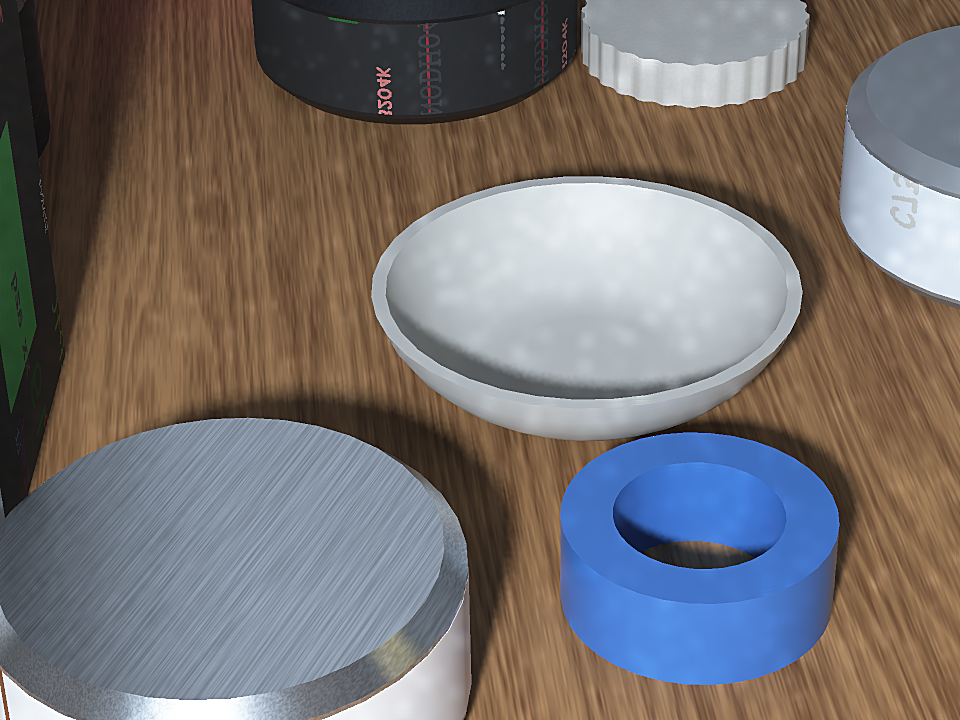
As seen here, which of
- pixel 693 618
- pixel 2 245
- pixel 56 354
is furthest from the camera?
pixel 56 354

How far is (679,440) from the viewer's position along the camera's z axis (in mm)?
469

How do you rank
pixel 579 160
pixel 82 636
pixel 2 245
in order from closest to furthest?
pixel 82 636 → pixel 2 245 → pixel 579 160

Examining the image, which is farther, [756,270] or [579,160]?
[579,160]

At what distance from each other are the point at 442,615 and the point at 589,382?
4.54 inches

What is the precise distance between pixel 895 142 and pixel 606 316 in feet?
0.242

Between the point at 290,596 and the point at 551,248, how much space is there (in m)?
0.157

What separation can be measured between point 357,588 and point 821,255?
19.1 cm

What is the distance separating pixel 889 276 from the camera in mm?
548

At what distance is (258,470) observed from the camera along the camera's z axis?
436 mm

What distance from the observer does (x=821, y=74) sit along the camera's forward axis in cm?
63.2

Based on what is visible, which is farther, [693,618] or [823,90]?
[823,90]

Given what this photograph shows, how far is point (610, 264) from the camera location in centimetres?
54.1

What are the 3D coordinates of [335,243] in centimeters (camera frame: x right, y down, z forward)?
(-3.4, -2.7, 56.7)

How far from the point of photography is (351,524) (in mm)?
423

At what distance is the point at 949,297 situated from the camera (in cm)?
53.4

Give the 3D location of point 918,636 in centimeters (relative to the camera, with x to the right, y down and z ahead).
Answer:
(8.1, 5.1, 44.9)

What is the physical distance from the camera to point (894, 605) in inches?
17.97

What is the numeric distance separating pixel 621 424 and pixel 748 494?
0.099 feet

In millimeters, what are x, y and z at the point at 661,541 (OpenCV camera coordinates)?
(35, 35, 472)

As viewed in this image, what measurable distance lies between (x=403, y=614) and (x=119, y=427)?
0.412ft

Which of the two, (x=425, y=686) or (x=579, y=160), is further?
(x=579, y=160)

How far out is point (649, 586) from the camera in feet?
1.419
